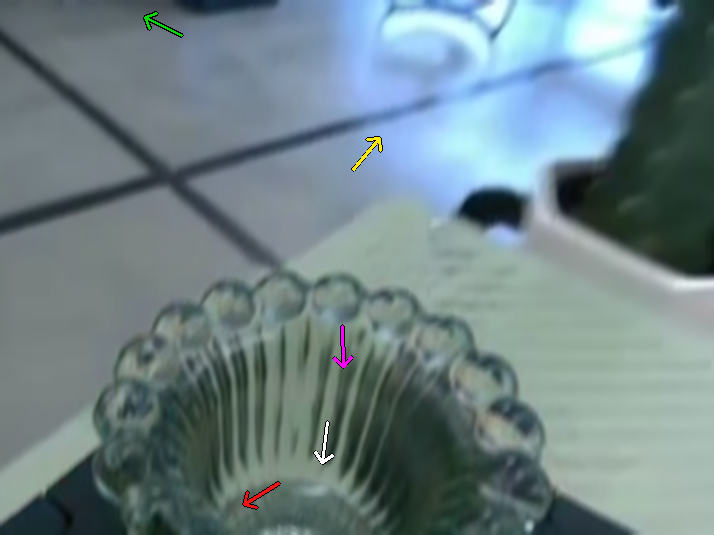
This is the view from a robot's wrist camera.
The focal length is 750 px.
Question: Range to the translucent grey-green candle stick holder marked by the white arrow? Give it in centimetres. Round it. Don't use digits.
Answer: Ten centimetres.

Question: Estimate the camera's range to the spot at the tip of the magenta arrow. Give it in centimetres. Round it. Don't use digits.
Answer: Nine centimetres.

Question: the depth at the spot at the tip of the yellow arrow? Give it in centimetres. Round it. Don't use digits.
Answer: Two hundred seventy-four centimetres.

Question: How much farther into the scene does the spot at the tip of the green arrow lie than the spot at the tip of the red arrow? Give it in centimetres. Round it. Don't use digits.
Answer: Three hundred twenty-four centimetres.

